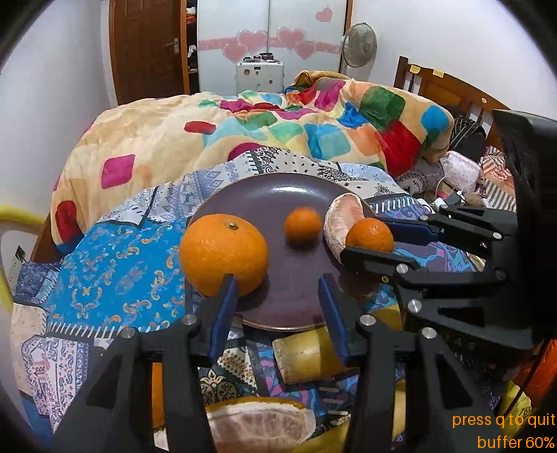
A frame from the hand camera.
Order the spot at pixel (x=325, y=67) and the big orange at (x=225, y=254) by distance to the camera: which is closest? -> The big orange at (x=225, y=254)
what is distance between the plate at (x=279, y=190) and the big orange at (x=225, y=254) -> 0.143 m
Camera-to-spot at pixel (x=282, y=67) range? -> 1.270 m
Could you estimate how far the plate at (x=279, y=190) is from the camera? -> 0.256 m
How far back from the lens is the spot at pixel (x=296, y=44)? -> 1.410 m
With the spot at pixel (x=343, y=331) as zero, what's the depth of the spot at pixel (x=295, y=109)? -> 0.718 m
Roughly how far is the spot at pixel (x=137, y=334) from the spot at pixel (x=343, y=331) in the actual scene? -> 0.080 m
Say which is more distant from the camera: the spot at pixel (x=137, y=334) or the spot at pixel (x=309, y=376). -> The spot at pixel (x=309, y=376)
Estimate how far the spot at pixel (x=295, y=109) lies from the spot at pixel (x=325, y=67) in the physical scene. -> 1.385 m
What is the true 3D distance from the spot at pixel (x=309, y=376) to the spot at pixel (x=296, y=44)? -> 2.159 m
